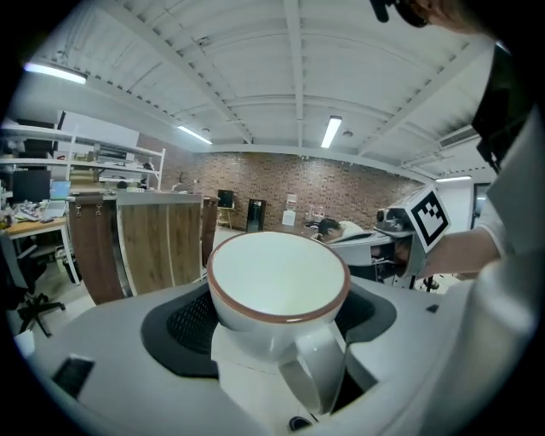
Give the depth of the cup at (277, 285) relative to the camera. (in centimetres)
7.4 cm
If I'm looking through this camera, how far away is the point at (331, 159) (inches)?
127.9 in
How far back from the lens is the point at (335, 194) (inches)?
130.8 in
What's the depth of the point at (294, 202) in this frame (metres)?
3.341 m
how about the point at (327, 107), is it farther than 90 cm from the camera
yep
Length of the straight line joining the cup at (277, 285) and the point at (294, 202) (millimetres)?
3336 mm
